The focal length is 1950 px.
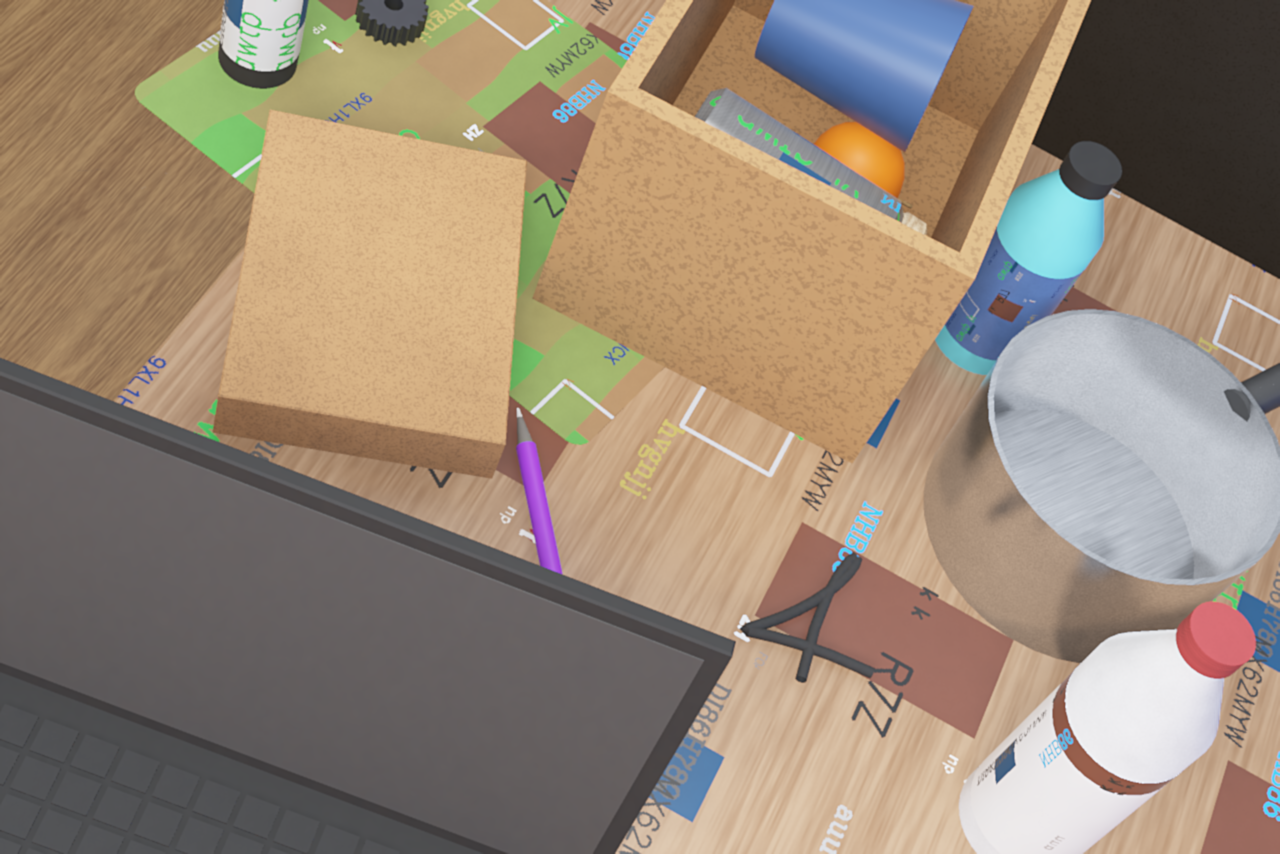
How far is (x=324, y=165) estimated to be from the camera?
3.448ft

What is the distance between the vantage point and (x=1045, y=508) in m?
1.09

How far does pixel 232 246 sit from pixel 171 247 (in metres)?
0.07

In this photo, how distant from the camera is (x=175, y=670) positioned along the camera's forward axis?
83.9cm

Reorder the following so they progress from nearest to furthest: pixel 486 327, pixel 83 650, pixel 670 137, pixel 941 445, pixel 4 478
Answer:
1. pixel 4 478
2. pixel 83 650
3. pixel 670 137
4. pixel 486 327
5. pixel 941 445

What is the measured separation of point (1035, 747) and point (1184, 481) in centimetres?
27.1

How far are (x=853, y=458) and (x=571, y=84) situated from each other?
29.6 cm

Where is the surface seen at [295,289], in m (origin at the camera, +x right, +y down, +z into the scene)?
(-0.177, -0.071, 1.001)

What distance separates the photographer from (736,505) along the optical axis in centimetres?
104.4

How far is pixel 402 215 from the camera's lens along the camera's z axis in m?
1.05

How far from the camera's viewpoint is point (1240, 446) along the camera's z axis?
41.99 inches

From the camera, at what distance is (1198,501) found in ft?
3.62

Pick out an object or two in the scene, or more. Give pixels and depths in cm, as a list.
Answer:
- bottle (1032, 256): 105.7 cm

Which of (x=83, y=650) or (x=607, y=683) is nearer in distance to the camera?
(x=607, y=683)

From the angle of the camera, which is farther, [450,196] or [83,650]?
[450,196]

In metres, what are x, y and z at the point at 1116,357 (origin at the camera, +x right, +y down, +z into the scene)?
(0.267, -0.039, 1.090)

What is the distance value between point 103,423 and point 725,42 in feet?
2.00

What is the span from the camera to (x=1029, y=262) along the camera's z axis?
1060 mm
